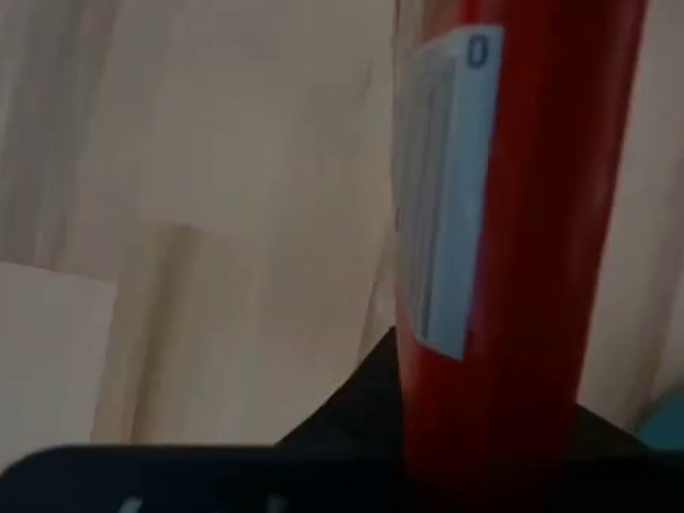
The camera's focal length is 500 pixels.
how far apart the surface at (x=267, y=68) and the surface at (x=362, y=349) Straight line: 11.3 cm.
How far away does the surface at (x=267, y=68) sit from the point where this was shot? Roughly 19.0 cm from the viewpoint.
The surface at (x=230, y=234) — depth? Close to 19.2 cm.
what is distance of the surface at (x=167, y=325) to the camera It's 19.2 cm away.
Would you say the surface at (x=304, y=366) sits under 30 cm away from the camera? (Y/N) Y
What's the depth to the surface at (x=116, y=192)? I'd say 18.7 cm.
